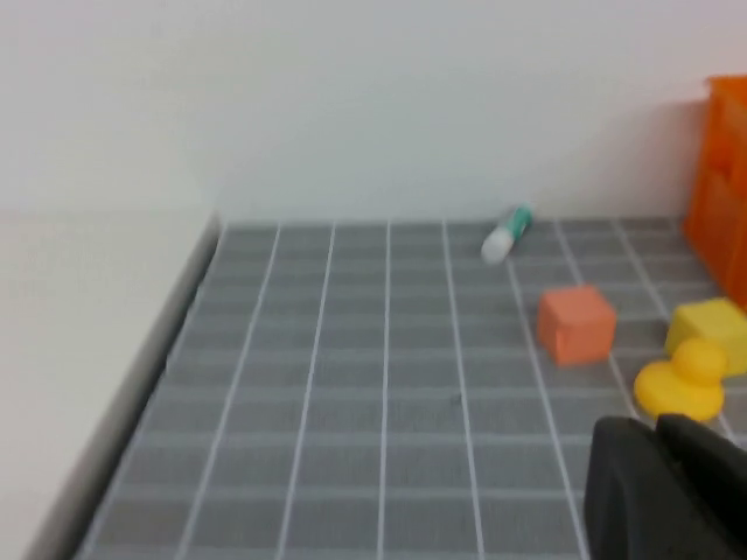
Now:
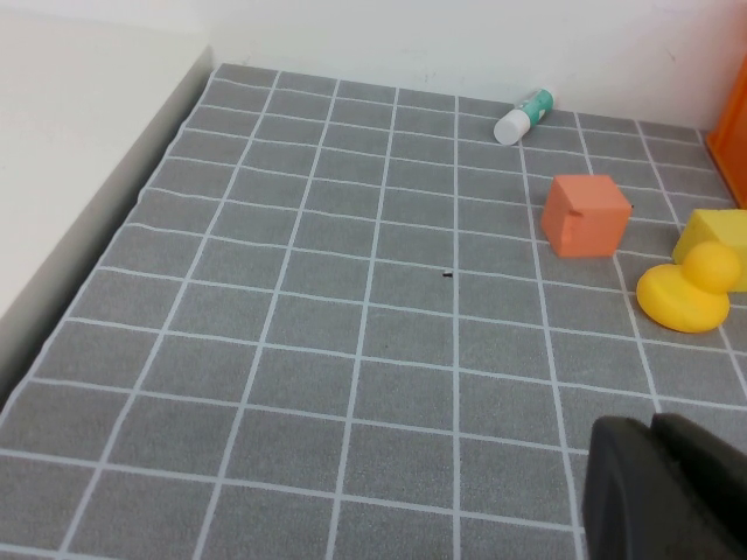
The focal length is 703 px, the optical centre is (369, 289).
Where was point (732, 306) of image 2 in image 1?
[727, 391]
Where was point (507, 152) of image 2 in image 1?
[496, 269]
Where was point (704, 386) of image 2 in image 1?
hidden
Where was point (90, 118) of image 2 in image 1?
[116, 299]
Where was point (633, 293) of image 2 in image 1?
[631, 392]
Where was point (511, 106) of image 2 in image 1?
[495, 223]
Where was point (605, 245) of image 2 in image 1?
[598, 348]
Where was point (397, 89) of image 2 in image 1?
[388, 222]
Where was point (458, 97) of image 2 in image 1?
[445, 222]
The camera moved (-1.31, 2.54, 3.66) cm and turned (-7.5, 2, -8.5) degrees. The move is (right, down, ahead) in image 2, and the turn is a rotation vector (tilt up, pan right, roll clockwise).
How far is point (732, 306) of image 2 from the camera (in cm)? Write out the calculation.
Same point in image 1: (727, 391)
Lens distortion: small
Corrected for the turn = (727, 391) rotated by (7.5, -2, 8.5) degrees = (680, 346)
Parallax in x = 680 - 732 = -52 px
Pixels from centre = 680 - 369 = 311 px
Depth = (focal length * move right - pixels from centre * move ahead) / parallax = (703 * (-1.31) - 311 * 3.66) / (-52) = (-920.93 - 1138.26) / (-52) = -2059.19 / (-52) = 39.6 cm
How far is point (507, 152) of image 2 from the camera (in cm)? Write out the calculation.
Same point in image 1: (496, 269)
Lens distortion: small
Corrected for the turn = (496, 269) rotated by (7.5, -2, 8.5) degrees = (480, 194)
Parallax in y = 194 - 152 = 42 px
Pixels from centre = 194 - 289 = -95 px
Depth = (focal length * move down - pixels from centre * move ahead) / parallax = (703 * 2.54 - (-95) * 3.66) / 42 = (1785.62 - (-347.7)) / 42 = 2133.32 / 42 = 50.8 cm
